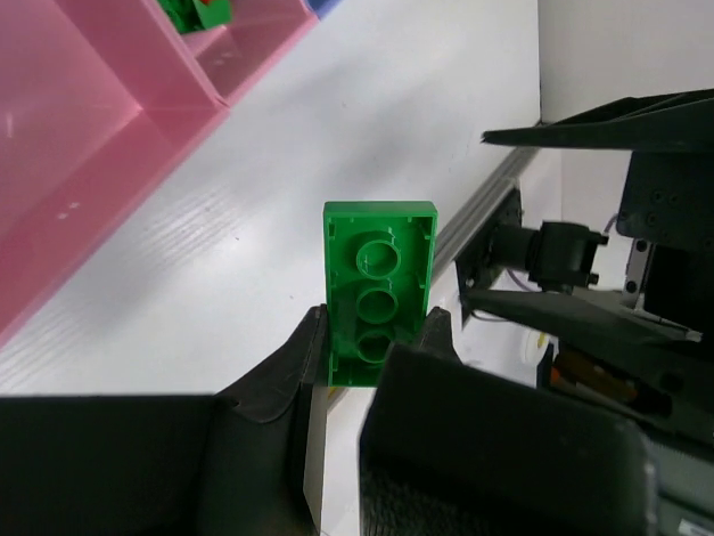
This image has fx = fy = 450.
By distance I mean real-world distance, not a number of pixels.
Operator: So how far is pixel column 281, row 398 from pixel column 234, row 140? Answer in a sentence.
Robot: The straight-line distance between pixel column 281, row 398 and pixel column 234, row 140 is 9.8 inches.
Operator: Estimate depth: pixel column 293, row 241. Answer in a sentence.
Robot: Along the camera's viewing axis, pixel column 293, row 241 is 13.9 inches out.
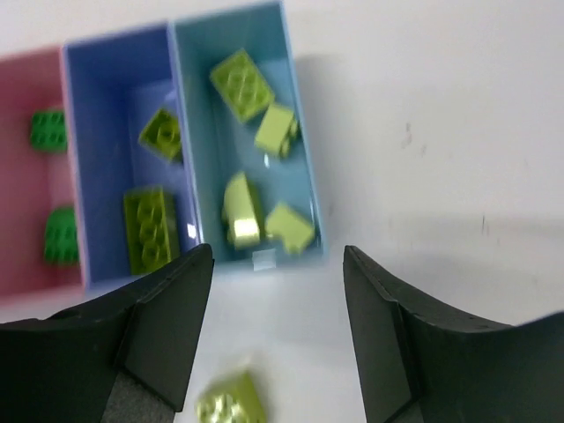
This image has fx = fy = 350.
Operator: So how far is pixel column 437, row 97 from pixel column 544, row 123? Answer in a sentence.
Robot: The straight-line distance between pixel column 437, row 97 and pixel column 544, row 123 is 3.3 inches.
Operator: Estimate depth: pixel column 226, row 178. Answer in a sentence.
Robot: Along the camera's viewing axis, pixel column 226, row 178 is 10.9 inches out.
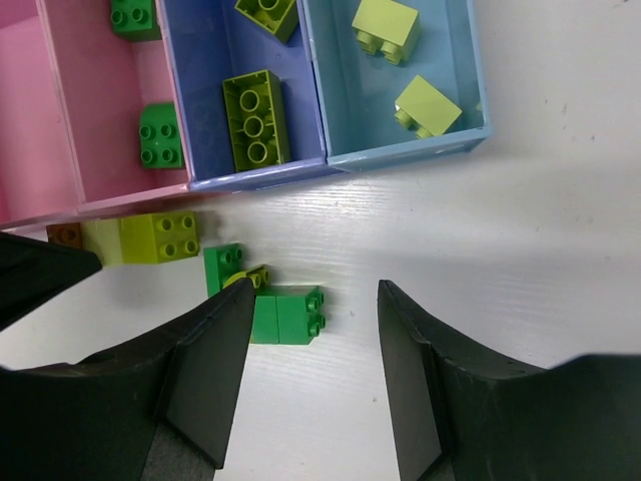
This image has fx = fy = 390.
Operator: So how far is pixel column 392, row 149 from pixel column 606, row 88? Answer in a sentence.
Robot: The straight-line distance between pixel column 392, row 149 and pixel column 606, row 88 is 5.6 inches.
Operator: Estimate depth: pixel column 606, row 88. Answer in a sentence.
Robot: Along the camera's viewing axis, pixel column 606, row 88 is 8.6 inches out.
